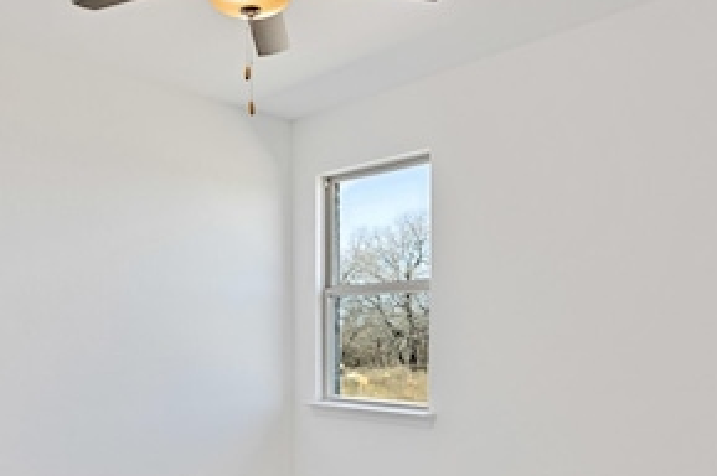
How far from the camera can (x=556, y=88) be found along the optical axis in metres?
3.20

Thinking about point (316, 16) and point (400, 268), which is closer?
point (316, 16)

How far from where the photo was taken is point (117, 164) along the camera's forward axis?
338cm

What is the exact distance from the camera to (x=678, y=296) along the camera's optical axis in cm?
279

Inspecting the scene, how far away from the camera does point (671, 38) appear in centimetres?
291

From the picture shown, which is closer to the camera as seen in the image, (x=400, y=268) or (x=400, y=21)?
(x=400, y=21)

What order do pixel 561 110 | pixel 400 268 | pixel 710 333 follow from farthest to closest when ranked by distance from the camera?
pixel 400 268, pixel 561 110, pixel 710 333

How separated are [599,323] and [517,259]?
46cm

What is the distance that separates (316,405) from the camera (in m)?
3.91

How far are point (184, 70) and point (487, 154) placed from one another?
1.42m

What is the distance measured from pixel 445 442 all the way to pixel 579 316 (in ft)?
2.84

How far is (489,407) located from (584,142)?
1169 mm

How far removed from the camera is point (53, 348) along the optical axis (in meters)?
3.04

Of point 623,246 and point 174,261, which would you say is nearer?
point 623,246

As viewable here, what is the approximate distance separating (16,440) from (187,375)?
0.91 metres

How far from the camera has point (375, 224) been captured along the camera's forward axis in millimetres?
3958

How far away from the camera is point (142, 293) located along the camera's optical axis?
3.41 m

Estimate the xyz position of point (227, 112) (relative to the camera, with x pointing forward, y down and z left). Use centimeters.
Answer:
(392, -64, 71)

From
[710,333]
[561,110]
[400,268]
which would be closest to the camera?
[710,333]

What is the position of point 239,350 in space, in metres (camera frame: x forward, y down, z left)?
(3.81, 0.61, 0.65)

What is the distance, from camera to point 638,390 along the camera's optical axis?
2840 mm

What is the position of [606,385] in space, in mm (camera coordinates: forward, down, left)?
(2919, 593, -957)

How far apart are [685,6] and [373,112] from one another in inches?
57.9
